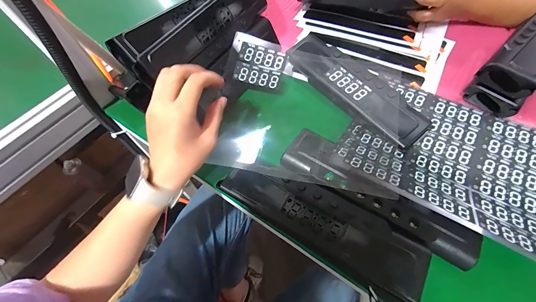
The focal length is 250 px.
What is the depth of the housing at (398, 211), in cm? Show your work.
Edges: (290, 144), (480, 254)
Physical span ≈ 27.1 cm
Span in pixels = √((480 − 290)² + (254 − 144)²) = 220 px
Depth = focal length × physical span / span in pixels = 250 × 27.1 / 220 = 30.8 cm
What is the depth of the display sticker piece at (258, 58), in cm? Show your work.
Edges: (232, 46), (290, 67)
Physical span ≈ 10.1 cm
Span in pixels = √((290 − 232)² + (67 − 46)²) = 62 px
Depth = focal length × physical span / span in pixels = 250 × 10.1 / 62 = 40.7 cm
